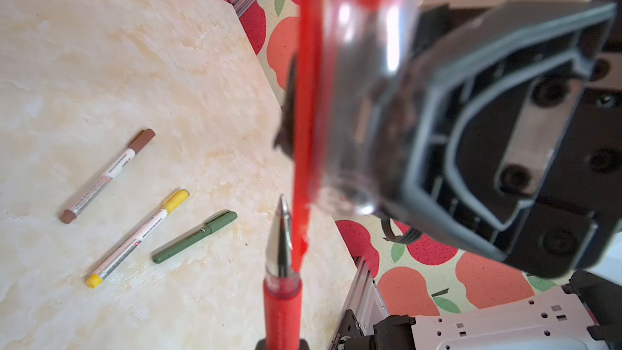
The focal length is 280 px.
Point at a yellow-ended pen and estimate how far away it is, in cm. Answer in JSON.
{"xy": [120, 254], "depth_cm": 26.1}
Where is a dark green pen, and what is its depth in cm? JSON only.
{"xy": [224, 218], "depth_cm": 38.4}
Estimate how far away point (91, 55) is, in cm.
32.3
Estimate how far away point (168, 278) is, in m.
0.298
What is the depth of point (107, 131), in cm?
30.4
